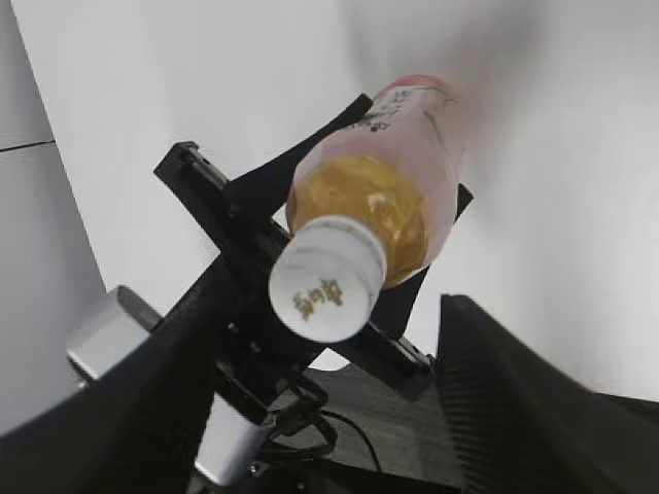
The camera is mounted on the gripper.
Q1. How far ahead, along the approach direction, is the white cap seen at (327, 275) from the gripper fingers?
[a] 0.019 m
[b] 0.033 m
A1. [b]

